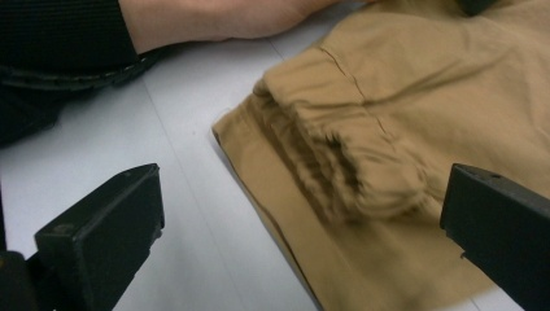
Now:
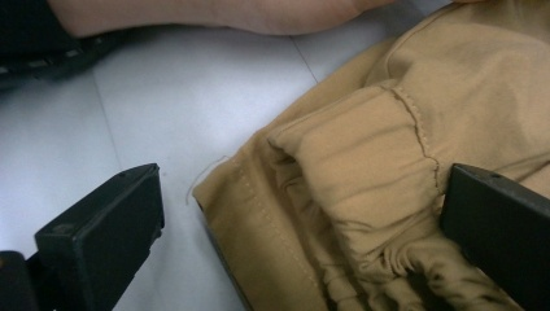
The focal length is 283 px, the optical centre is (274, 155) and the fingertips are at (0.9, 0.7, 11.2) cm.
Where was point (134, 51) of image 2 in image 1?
[168, 63]
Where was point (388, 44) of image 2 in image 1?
[327, 32]
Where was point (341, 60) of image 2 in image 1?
[302, 49]
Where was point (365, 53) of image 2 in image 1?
[316, 42]
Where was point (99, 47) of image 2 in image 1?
[145, 62]
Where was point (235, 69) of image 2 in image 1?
[234, 65]
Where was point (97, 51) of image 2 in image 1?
[146, 64]
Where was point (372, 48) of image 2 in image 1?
[320, 37]
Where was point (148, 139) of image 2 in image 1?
[182, 114]
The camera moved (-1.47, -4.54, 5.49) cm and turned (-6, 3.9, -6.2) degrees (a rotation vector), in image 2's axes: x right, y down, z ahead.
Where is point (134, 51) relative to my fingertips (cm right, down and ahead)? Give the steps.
In image 1: (168, 63)
Lens distortion: small
Without the rotation = (168, 63) rotated by (6, -3.9, 6.2) degrees = (153, 13)
Parallax in y = 13 − 51 = -38 px
Pixels from centre = 13 − 155 = -142 px
Depth = (focal length × move down − pixels from centre × move ahead) / parallax = (283 × (-4.54) − (-142) × 5.49) / (-38) = (-1284.82 − (-779.58)) / (-38) = -505.24 / (-38) = 13.3 cm
Right of the camera = (x − centre x) × depth / focal length = (134 − 274) × 13.3 / 283 = -6.6 cm
Down from the camera = (y − centre y) × depth / focal length = (51 − 155) × 13.3 / 283 = -4.9 cm
Offset = (right, down, depth) − fingertips = (-6.6, -4.9, 13.3) − (0.9, 0.7, 11.2) = (-7.5, -5.6, 2.1) cm
Is that point where the fingertips would close? no
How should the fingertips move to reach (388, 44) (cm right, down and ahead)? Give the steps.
In image 1: (327, 32)
Lens distortion: small
Without the rotation = (327, 32) rotated by (6, -3.9, 6.2) degrees = (325, 3)
Parallax in x = 325 − 388 = -63 px
Pixels from centre = 325 − 274 = 51 px
Depth = (focal length × move right − pixels from centre × move ahead) / parallax = (283 × (-1.47) − 51 × 5.49) / (-63) = (-416.01 − 279.99) / (-63) = -696 / (-63) = 11.0 cm
Right of the camera = (x − centre x) × depth / focal length = (388 − 274) × 11.0 / 283 = 4.4 cm
Down from the camera = (y − centre y) × depth / focal length = (44 − 155) × 11.0 / 283 = -4.3 cm
Offset = (right, down, depth) − fingertips = (4.4, -4.3, 11.0) − (0.9, 0.7, 11.2) = (3.5, -5.0, -0.2) cm
Is that point where the fingertips would close? no
